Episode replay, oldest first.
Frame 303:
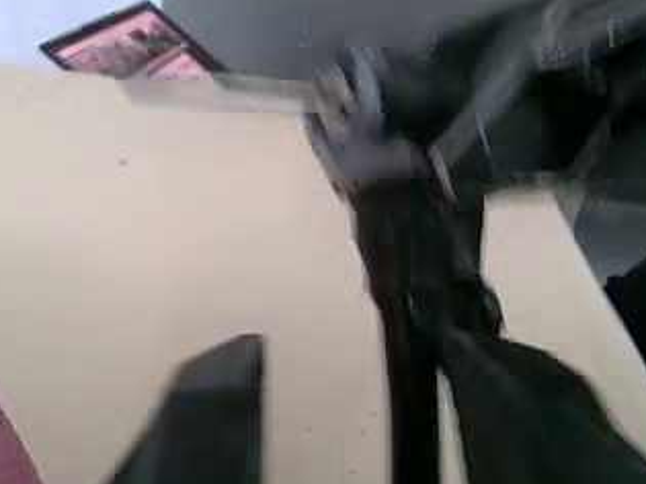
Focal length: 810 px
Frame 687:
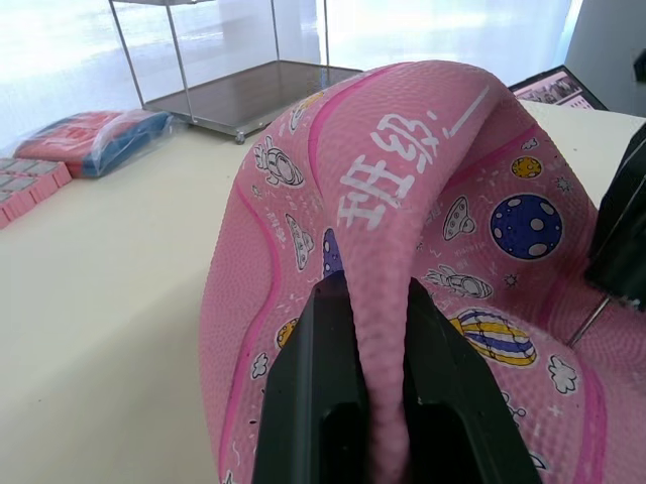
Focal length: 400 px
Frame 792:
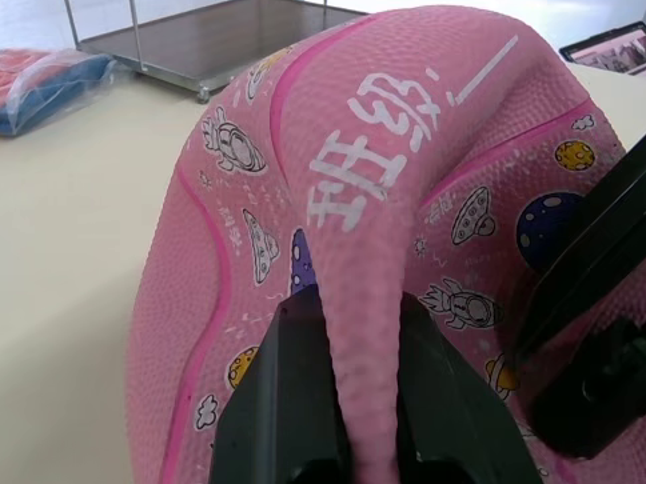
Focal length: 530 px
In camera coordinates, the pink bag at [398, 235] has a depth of 67 millimetres.
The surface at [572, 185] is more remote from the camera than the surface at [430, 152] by 64 millimetres.
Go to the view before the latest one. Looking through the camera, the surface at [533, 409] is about 83 millimetres away.
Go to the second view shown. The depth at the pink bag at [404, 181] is 71 millimetres.
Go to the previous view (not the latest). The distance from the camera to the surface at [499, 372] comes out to 84 millimetres.
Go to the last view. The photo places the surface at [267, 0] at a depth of 762 millimetres.
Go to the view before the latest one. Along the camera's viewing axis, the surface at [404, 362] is 62 millimetres out.
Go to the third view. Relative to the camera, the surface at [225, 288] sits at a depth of 124 millimetres.
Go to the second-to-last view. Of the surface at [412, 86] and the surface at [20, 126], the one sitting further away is the surface at [20, 126].
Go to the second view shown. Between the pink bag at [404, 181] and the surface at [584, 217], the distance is 97 millimetres.
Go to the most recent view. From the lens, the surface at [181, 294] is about 133 millimetres away.
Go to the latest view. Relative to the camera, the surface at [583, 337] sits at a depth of 140 millimetres.
